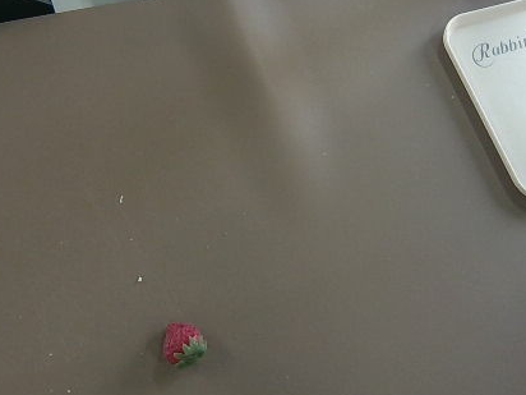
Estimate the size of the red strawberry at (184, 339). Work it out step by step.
Physical size: about 3.1 cm
Endpoints: (184, 324), (184, 366)
Size in pixels = 366 - 324 = 42 px
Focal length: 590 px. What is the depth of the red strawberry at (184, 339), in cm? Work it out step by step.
Depth = focal length * physical size / size in pixels = 590 * 3.1 / 42 = 43.5 cm
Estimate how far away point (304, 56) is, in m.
0.609
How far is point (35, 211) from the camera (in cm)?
50.6
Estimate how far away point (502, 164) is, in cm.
59.6
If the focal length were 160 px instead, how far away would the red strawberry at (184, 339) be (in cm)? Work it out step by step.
Depth = focal length * physical size / size in pixels = 160 * 3.1 / 42 = 11.8 cm
